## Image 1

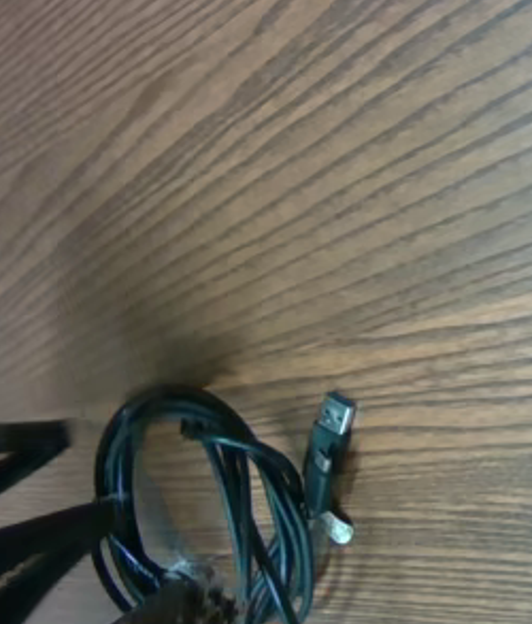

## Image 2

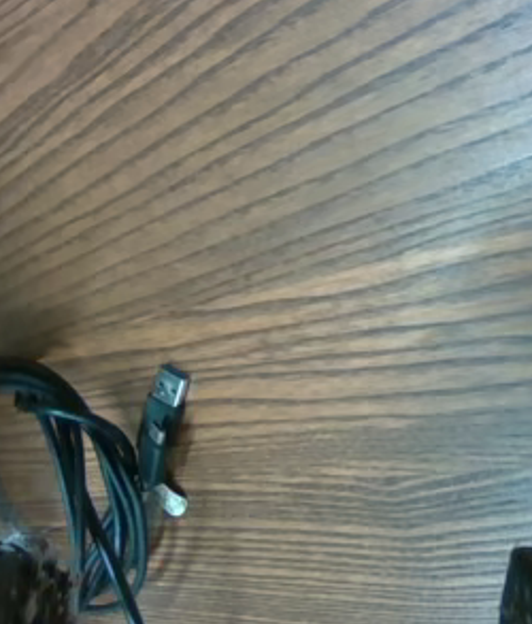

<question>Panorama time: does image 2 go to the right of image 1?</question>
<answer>yes</answer>
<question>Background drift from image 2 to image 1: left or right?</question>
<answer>right</answer>
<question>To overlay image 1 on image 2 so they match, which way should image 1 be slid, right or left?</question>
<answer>left</answer>
